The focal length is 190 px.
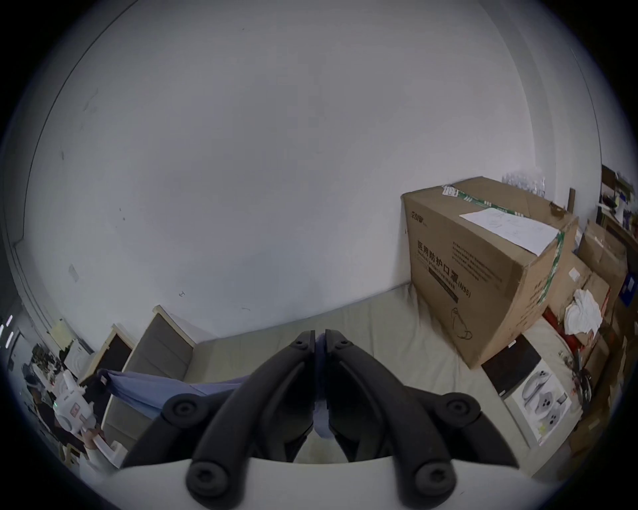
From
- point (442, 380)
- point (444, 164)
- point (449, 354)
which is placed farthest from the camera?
point (444, 164)

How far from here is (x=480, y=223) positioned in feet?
1.37

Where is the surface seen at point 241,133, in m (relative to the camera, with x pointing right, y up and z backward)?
(-0.295, 0.463, -0.585)

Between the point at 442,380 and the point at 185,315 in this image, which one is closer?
the point at 442,380

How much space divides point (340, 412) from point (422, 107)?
3.183 feet

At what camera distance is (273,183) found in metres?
0.70

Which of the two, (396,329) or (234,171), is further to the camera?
(396,329)

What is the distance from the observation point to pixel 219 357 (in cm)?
91.7

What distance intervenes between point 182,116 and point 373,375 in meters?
0.95

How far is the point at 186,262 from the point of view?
2.633ft

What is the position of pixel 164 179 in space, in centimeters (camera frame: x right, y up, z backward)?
(-67.9, 33.7, -60.7)

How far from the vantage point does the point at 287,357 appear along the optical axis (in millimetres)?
77

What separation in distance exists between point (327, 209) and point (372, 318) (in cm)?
56.4

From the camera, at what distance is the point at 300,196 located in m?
0.73

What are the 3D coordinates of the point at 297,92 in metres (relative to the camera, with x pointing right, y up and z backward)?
(-0.080, 0.610, -0.532)

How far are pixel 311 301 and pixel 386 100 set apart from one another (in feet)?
3.34

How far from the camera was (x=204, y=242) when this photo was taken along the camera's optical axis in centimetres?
77.3

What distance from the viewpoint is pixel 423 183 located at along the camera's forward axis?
2.394 ft

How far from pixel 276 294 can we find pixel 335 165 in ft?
2.20

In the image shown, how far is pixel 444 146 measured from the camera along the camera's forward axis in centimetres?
64.4

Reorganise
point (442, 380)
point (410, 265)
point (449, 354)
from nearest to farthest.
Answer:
point (442, 380)
point (449, 354)
point (410, 265)

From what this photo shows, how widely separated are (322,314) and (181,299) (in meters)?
0.83

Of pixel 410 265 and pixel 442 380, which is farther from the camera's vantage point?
pixel 410 265
